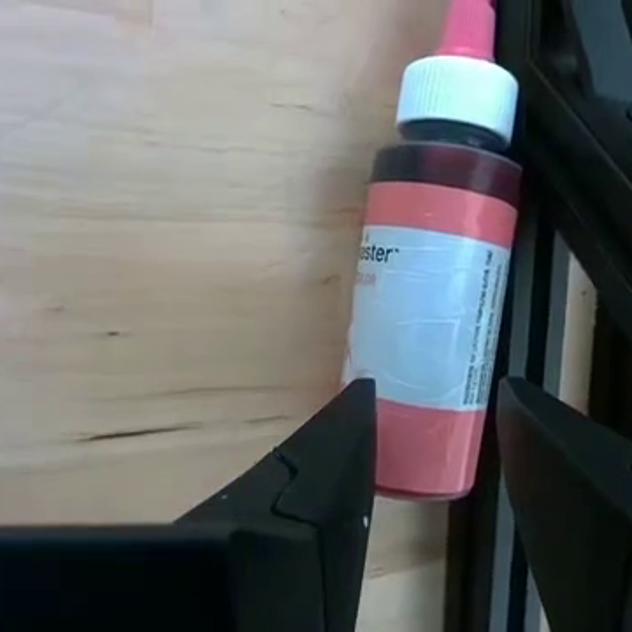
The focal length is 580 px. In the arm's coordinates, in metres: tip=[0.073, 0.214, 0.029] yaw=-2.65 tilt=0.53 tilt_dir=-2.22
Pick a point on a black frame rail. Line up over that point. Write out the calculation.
Black frame rail: at (610, 209)
Spot straight below the gripper: (406, 391)
Offset right in the picture ≈ 0.040 m
Offset up in the picture ≈ 0.039 m
Picture right, in the arm's axes = (cos(yaw), sin(yaw)) = (cos(-2.65), sin(-2.65)) = (-0.882, -0.472)
Picture up, in the arm's axes = (-sin(yaw), cos(yaw)) = (0.472, -0.882)
Move = offset right × picture right + offset up × picture up = 0.040 × (-0.882, -0.472) + 0.039 × (0.472, -0.882) = (-0.017, -0.053) m
Target = tip + move = (0.073, 0.214) + (-0.017, -0.053) = (0.056, 0.161) m
Distance to move = √((-0.017)² + (-0.053)²) = 0.056 m
Lined up before the move (within 0.02 m)? 0.056 ≥ 0.02, so no
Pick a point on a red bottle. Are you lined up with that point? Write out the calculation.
Red bottle: at (438, 315)
Spot straight below the gripper: (406, 391)
Offset right in the picture ≈ 0.008 m
Offset up in the picture ≈ 0.016 m
Picture right, in the arm's axes = (cos(yaw), sin(yaw)) = (cos(-2.65), sin(-2.65)) = (-0.882, -0.472)
Picture up, in the arm's axes = (-sin(yaw), cos(yaw)) = (0.472, -0.882)
Move = offset right × picture right + offset up × picture up = 0.008 × (-0.882, -0.472) + 0.016 × (0.472, -0.882) = (0.000, -0.018) m
Target = tip + move = (0.073, 0.214) + (0.000, -0.018) = (0.073, 0.196) m
Distance to move = √(0.000² + (-0.018)²) = 0.018 m
Lined up (within 0.02 m)? 0.018 < 0.02, so yes
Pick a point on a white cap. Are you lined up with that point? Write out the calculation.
White cap: at (457, 92)
Spot straight below the gripper: (406, 391)
Offset right in the picture ≈ 0.021 m
Offset up in the picture ≈ 0.066 m
Picture right, in the arm's axes = (cos(yaw), sin(yaw)) = (cos(-2.65), sin(-2.65)) = (-0.882, -0.472)
Picture up, in the arm's axes = (-sin(yaw), cos(yaw)) = (0.472, -0.882)
Move = offset right × picture right + offset up × picture up = 0.021 × (-0.882, -0.472) + 0.066 × (0.472, -0.882) = (0.013, -0.068) m
Target = tip + move = (0.073, 0.214) + (0.013, -0.068) = (0.086, 0.146) m
Distance to move = √(0.013² + (-0.068)²) = 0.069 m
Lined up (within 0.02 m)? 0.069 ≥ 0.02, so no
